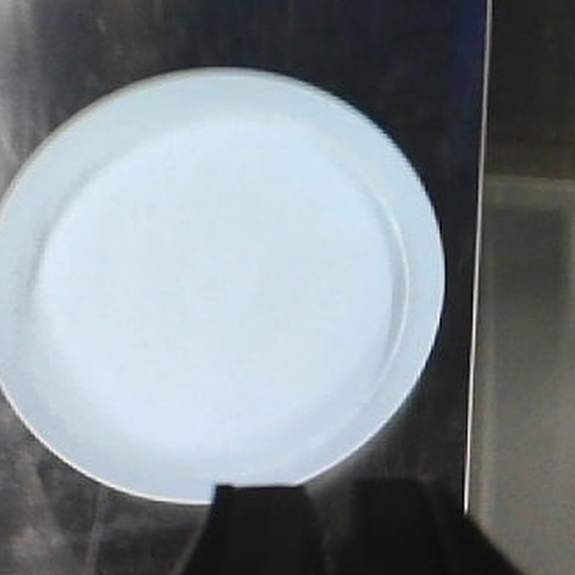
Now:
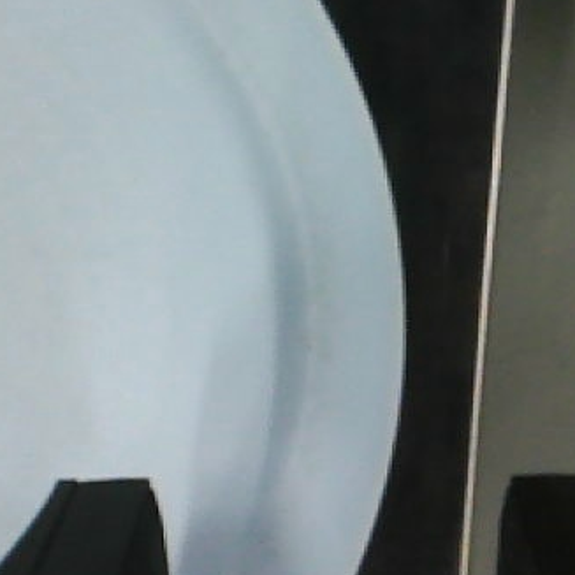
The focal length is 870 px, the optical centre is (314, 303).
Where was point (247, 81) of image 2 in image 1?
[368, 207]
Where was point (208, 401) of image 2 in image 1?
[351, 332]
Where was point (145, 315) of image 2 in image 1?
[325, 297]
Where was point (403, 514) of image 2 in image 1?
[437, 383]
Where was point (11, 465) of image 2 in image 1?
[267, 357]
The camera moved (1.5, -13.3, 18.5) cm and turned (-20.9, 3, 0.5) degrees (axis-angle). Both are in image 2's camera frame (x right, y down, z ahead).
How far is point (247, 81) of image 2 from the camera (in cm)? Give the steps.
In image 1: (368, 207)
Lens distortion: small
Corrected for the turn = (368, 207) rotated by (20.9, -3, -0.5) degrees = (323, -144)
Disparity in y = -144 - 81 = -225 px
Pixels from centre = -144 - 303 = -447 px
Depth = (focal length · move down - pixels from centre · move ahead) / disparity = (870 · (-13.3) - (-447) · 18.5) / (-225) = (-11571 - (-8269.5)) / (-225) = -3301.5 / (-225) = 14.7 cm
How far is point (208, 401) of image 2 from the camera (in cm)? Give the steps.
In image 1: (351, 332)
Lens distortion: small
Corrected for the turn = (351, 332) rotated by (20.9, -3, -0.5) degrees = (305, 3)
Disparity in y = 3 - 401 = -398 px
Pixels from centre = 3 - 303 = -300 px
Depth = (focal length · move down - pixels from centre · move ahead) / disparity = (870 · (-13.3) - (-300) · 18.5) / (-398) = (-11571 - (-5550)) / (-398) = -6021 / (-398) = 15.1 cm
